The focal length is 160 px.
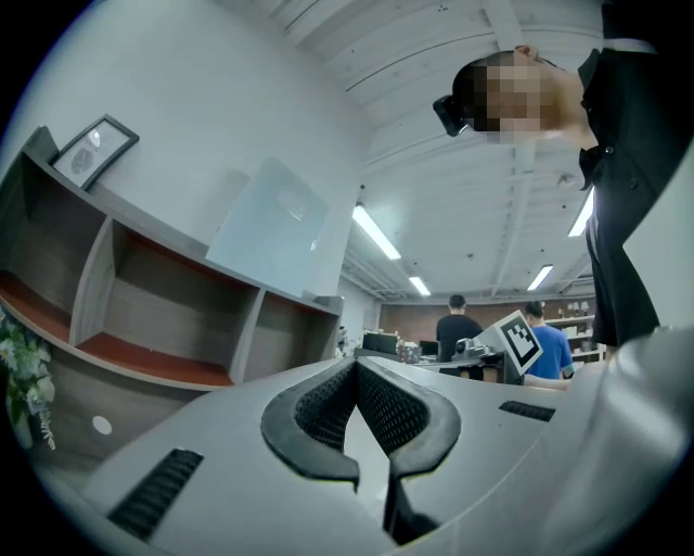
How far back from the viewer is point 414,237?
252.5cm

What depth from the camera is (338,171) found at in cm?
75.7

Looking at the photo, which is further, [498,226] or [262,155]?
[498,226]

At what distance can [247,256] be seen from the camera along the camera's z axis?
320 millimetres

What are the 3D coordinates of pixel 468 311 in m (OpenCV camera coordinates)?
(3.218, 0.893, 3.795)

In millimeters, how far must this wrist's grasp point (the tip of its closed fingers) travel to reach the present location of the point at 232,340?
366

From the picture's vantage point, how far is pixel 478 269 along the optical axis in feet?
9.59

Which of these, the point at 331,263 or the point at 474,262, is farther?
the point at 474,262

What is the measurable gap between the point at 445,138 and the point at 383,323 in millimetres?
4197

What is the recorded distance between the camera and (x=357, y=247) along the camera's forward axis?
3015 mm

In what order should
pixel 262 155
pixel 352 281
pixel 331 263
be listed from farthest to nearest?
pixel 352 281, pixel 331 263, pixel 262 155

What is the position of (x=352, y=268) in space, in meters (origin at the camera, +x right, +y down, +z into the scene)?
(0.082, -0.205, 3.632)

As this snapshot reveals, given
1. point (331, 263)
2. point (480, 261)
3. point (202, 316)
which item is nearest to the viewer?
point (202, 316)

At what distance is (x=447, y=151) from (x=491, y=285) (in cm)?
353.8

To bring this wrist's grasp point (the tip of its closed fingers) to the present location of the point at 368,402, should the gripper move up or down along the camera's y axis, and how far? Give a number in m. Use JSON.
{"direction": "down", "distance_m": 0.029}

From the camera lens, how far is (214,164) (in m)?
0.32

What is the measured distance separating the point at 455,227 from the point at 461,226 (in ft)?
0.26

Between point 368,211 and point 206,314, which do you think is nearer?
point 206,314

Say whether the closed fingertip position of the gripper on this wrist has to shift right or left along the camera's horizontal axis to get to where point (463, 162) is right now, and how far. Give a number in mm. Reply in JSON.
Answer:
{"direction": "right", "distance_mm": 1130}

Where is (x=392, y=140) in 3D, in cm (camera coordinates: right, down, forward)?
(40.1, -129.2, 124.8)

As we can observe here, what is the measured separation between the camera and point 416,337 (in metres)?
4.01

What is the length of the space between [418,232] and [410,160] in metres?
1.22

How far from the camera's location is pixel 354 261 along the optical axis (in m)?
3.33

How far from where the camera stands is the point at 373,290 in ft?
13.36

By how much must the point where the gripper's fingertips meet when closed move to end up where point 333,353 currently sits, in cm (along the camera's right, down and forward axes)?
(-5.5, 16.9, 34.5)

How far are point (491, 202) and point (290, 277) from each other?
237.2cm

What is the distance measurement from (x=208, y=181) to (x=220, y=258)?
0.801ft
